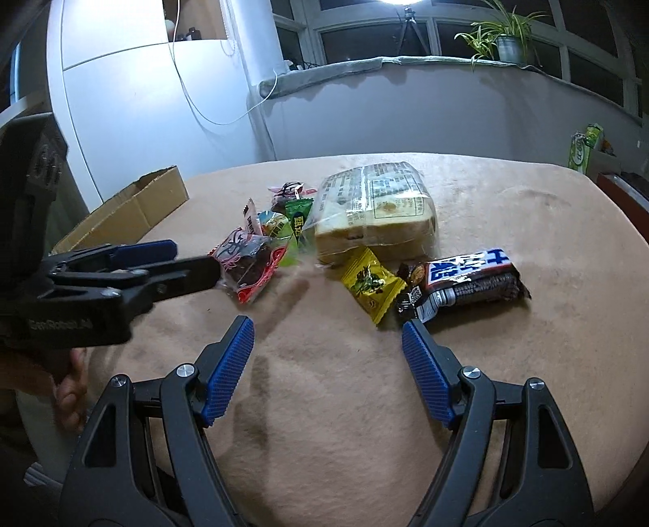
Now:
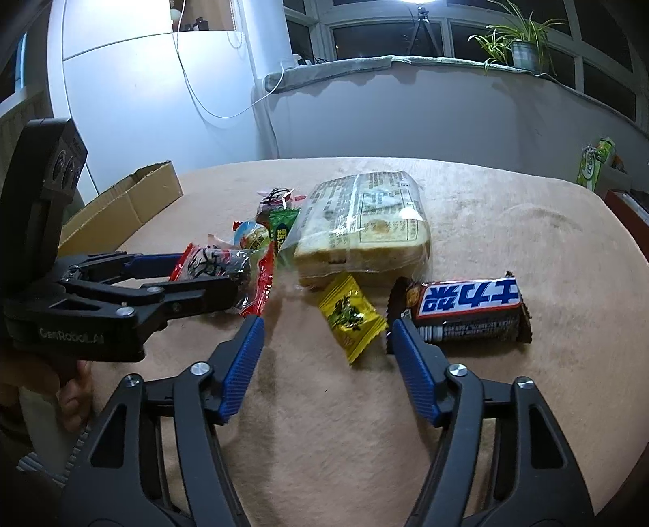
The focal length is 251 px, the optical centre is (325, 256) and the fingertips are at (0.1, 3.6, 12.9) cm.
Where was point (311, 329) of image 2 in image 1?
[336, 299]
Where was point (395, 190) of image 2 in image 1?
[399, 176]
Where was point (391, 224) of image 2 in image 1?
[400, 203]
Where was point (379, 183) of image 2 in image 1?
[385, 171]
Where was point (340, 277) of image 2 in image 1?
[358, 251]
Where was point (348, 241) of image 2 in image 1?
[364, 218]
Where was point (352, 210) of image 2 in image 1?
[364, 193]
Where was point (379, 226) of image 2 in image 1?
[389, 206]
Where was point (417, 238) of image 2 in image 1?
[424, 213]
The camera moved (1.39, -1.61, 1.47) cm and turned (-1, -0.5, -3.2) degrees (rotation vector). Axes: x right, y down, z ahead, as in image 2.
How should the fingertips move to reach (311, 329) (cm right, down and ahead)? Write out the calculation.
Match in image 1: (336, 299)
Lens distortion: small
With the camera's turn undone = (336, 299) rotated by (1, 0.5, 3.2) degrees = (336, 295)
Shift in y = 295 − 329 = -34 px
Pixels from centre = 295 − 256 = 39 px
Depth = (focal length × move down − pixels from centre × move ahead) ÷ shift = (251 × (-1.61) − 39 × 1.47) ÷ (-34) = (-404.11 − 57.33) ÷ (-34) = -461.44 ÷ (-34) = 13.6 cm
Right of the camera ≈ -0.8 cm
Down from the camera ≈ 4.1 cm
Offset = (right, down, depth) − fingertips = (-0.8, 4.1, 13.6) − (0.1, 3.6, 12.9) = (-0.9, 0.5, 0.7) cm
Between the fingers? maybe
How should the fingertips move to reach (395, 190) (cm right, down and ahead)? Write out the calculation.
Match in image 1: (399, 176)
Lens distortion: too large to triangulate
Estimated depth ≈ 16.9 cm
Right of the camera ≈ 5.0 cm
Down from the camera ≈ -4.7 cm
Offset = (right, down, depth) − fingertips = (5.0, -4.7, 16.9) − (0.1, 3.6, 12.9) = (4.9, -8.3, 4.0) cm
Between the fingers? no
